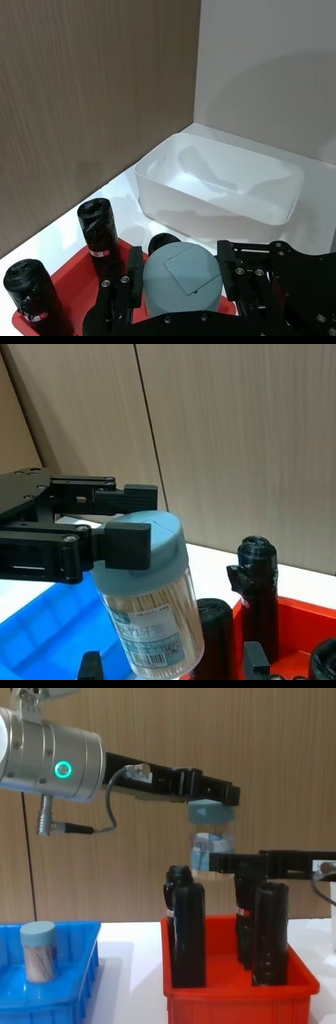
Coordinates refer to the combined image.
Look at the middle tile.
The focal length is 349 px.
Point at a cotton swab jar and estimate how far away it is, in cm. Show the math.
Pixel: (152, 619)
Edges: (105, 605), (193, 588)
Apparent span = √((193 - 105)² + (605 - 588)²) = 90 px
True span ≈ 4.5 cm
Distance = focal length · true span / apparent span = 349 · 4.5 / 90 = 17.4 cm
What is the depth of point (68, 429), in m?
0.770
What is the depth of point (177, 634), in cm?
17.6
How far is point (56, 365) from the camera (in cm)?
69.0
